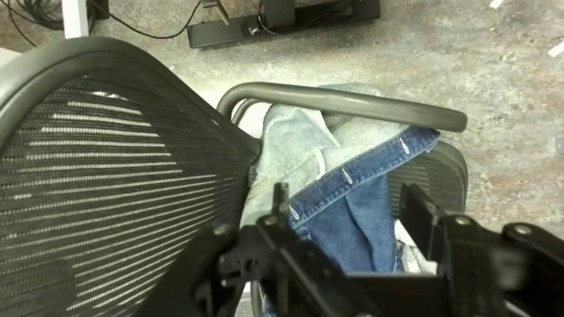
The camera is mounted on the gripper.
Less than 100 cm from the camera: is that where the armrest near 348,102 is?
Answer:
yes
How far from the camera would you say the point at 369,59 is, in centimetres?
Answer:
Estimated at 110.3 cm.
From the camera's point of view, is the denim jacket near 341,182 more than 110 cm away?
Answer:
no
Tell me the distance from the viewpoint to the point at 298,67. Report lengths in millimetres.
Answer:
I'd say 1115 mm.
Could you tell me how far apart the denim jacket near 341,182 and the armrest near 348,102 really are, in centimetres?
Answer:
Around 18.4 cm, point to point.
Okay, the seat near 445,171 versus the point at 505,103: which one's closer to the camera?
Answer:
The seat near 445,171, it seems.
